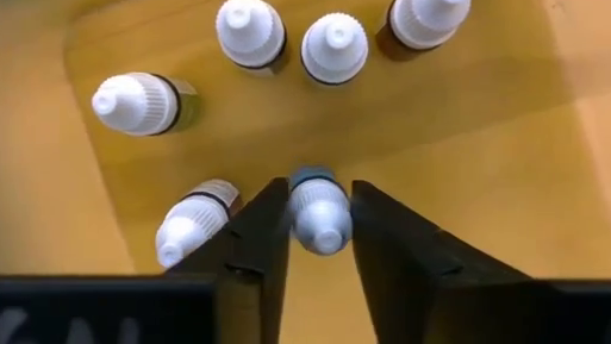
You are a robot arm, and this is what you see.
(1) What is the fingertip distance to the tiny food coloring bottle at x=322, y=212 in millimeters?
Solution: 16
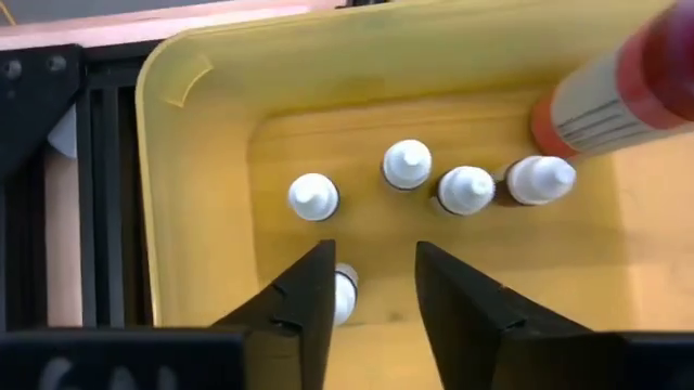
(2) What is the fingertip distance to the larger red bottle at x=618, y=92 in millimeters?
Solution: 88
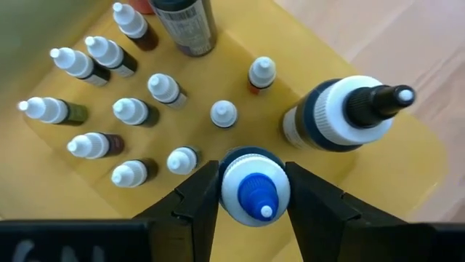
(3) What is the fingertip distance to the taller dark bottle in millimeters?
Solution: 96
